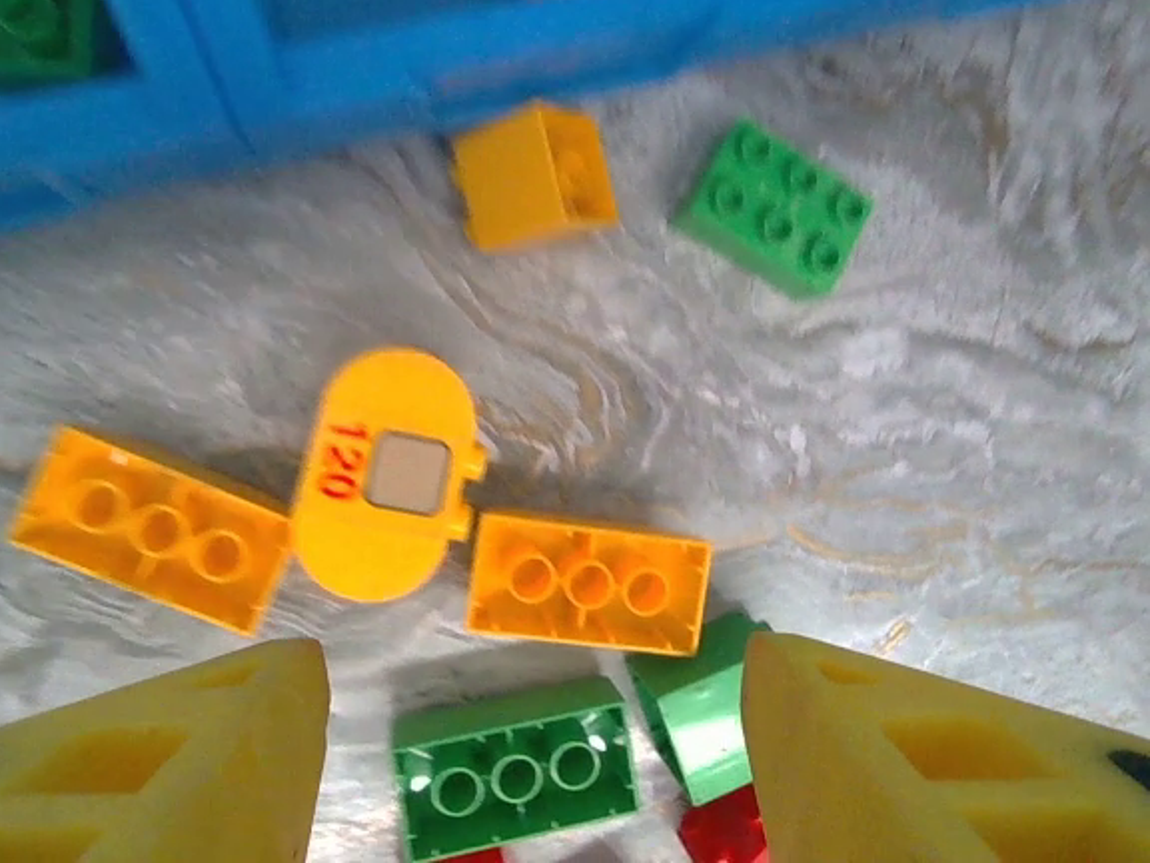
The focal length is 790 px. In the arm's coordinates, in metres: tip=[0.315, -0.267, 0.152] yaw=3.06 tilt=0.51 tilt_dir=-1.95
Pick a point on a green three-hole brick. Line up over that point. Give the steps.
Green three-hole brick: pixel (512, 776)
Spot straight below the gripper: (464, 541)
Gap right in the image ≈ 0.014 m
Gap up in the image ≈ -0.067 m
Image right, in the arm's axes = (cos(yaw), sin(yaw)) = (cos(3.06), sin(3.06)) = (-0.997, 0.082)
Image up, in the arm's axes = (-sin(yaw), cos(yaw)) = (-0.082, -0.997)
Move = gap right × image right + gap up × image up = 0.014 × (-0.997, 0.082) + (-0.067) × (-0.082, -0.997) = (-0.008, 0.068) m
New position = tip + move = (0.315, -0.267) + (-0.008, 0.068) = (0.307, -0.199) m
Distance to move = √((-0.008)² + 0.068²) = 0.068 m
Lined up before moving (within 0.02 m)? 0.068 ≥ 0.02, so no
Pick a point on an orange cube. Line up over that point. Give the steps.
Orange cube: pixel (536, 176)
Spot straight below the gripper: (464, 541)
Gap right in the image ≈ 0.018 m
Gap up in the image ≈ 0.093 m
Image right, in the arm's axes = (cos(yaw), sin(yaw)) = (cos(3.06), sin(3.06)) = (-0.997, 0.082)
Image up, in the arm's axes = (-sin(yaw), cos(yaw)) = (-0.082, -0.997)
Move = gap right × image right + gap up × image up = 0.018 × (-0.997, 0.082) + 0.093 × (-0.082, -0.997) = (-0.026, -0.091) m
New position = tip + move = (0.315, -0.267) + (-0.026, -0.091) = (0.289, -0.358) m
Distance to move = √((-0.026)² + (-0.091)²) = 0.095 m
Lined up before moving (within 0.02 m)? 0.095 ≥ 0.02, so no
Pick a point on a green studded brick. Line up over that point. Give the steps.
Green studded brick: pixel (775, 204)
Spot straight below the gripper: (464, 541)
Gap right in the image ≈ 0.088 m
Gap up in the image ≈ 0.090 m
Image right, in the arm's axes = (cos(yaw), sin(yaw)) = (cos(3.06), sin(3.06)) = (-0.997, 0.082)
Image up, in the arm's axes = (-sin(yaw), cos(yaw)) = (-0.082, -0.997)
Move = gap right × image right + gap up × image up = 0.088 × (-0.997, 0.082) + 0.090 × (-0.082, -0.997) = (-0.095, -0.083) m
New position = tip + move = (0.315, -0.267) + (-0.095, -0.083) = (0.220, -0.350) m
Distance to move = √((-0.095)² + (-0.083)²) = 0.126 m
Lined up before moving (within 0.02 m)? 0.126 ≥ 0.02, so no
